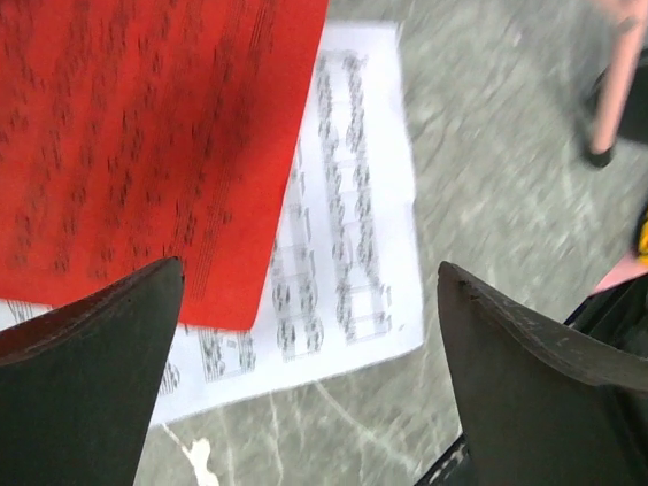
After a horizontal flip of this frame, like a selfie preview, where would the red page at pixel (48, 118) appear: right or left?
right
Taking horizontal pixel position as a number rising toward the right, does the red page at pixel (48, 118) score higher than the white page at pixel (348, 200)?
no
